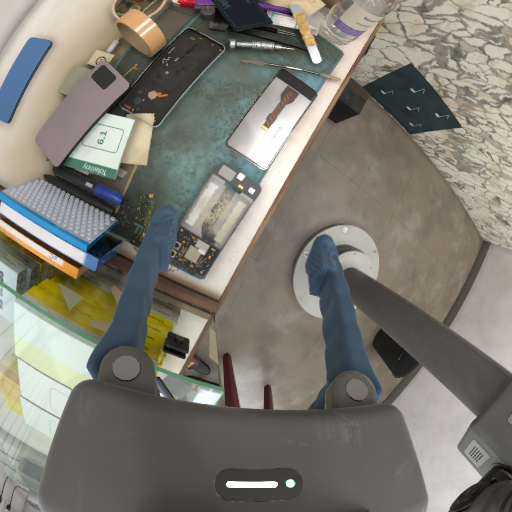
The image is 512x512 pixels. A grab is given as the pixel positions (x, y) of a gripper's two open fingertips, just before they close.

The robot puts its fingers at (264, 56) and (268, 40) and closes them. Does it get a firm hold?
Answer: Yes

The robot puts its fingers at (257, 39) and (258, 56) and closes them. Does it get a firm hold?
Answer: Yes

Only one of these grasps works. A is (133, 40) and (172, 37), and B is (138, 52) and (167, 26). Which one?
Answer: B

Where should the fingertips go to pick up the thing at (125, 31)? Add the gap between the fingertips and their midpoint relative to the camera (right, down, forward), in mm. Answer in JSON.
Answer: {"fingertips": [[121, 48], [159, 15]], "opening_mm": 71, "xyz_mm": [-154, -301, 202]}

